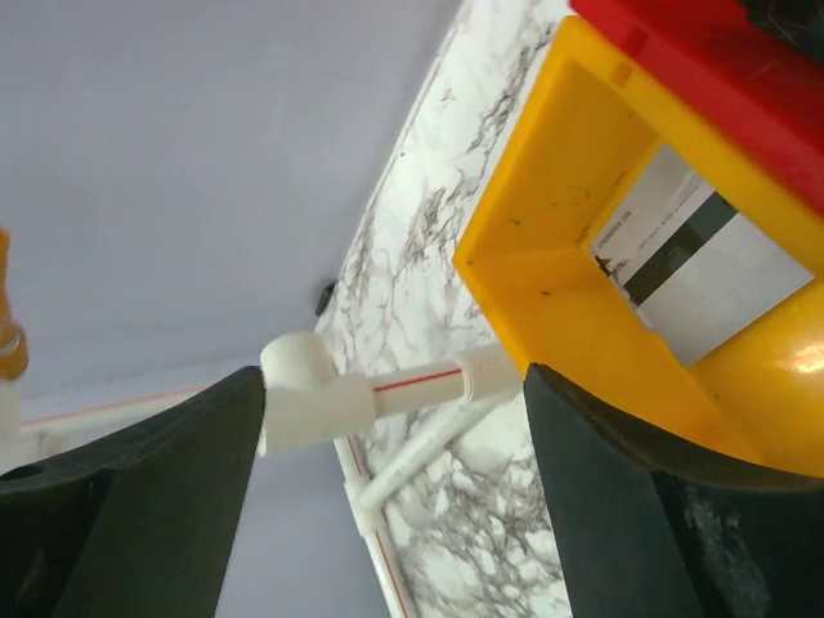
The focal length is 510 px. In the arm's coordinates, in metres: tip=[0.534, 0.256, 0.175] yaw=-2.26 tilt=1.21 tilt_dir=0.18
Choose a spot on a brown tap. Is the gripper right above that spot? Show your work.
Brown tap: at (13, 337)
Spot straight below the gripper: (706, 321)
Offset right in the image ≈ -0.198 m
Offset up in the image ≈ -0.019 m
Image right, in the arm's axes = (cos(yaw), sin(yaw)) = (cos(-2.26), sin(-2.26)) = (-0.636, -0.772)
Image up, in the arm's axes = (-sin(yaw), cos(yaw)) = (0.772, -0.636)
Move = offset right × image right + offset up × image up = -0.198 × (-0.636, -0.772) + (-0.019) × (0.772, -0.636) = (0.111, 0.165) m
Target = tip + move = (0.534, 0.256) + (0.111, 0.165) = (0.645, 0.421) m
Distance to move = √(0.111² + 0.165²) = 0.199 m
Lined up (within 0.02 m)? 0.199 ≥ 0.02, so no
